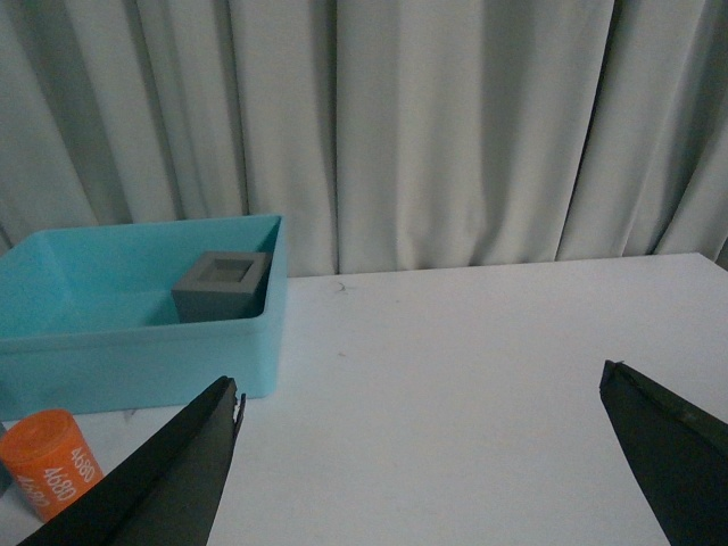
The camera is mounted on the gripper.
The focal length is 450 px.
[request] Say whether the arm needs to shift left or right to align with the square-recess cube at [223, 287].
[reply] Left.
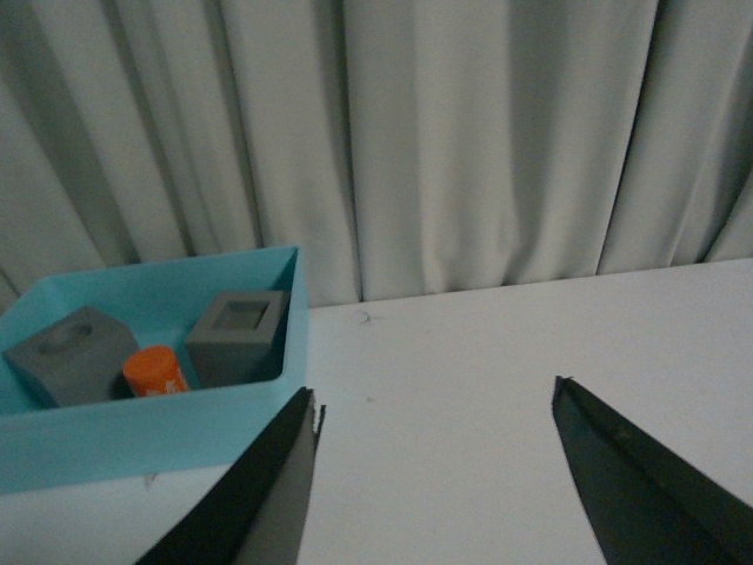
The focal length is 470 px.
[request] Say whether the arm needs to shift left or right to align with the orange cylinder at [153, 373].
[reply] Left.
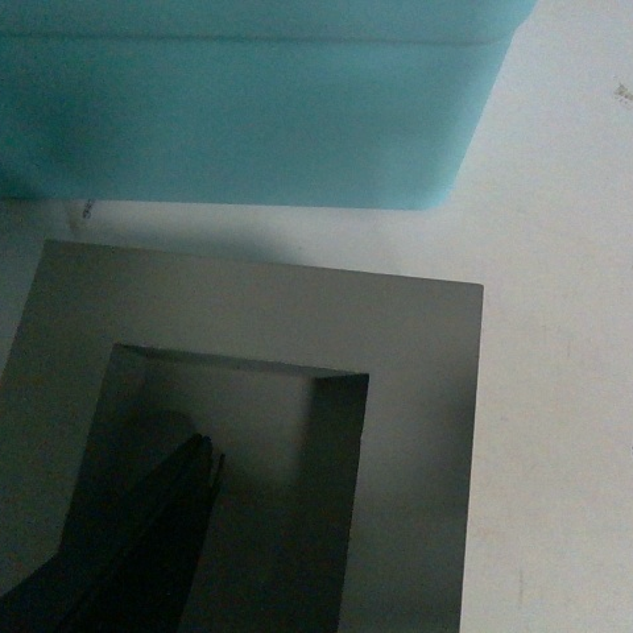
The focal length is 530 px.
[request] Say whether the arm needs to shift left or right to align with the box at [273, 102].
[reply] Left.
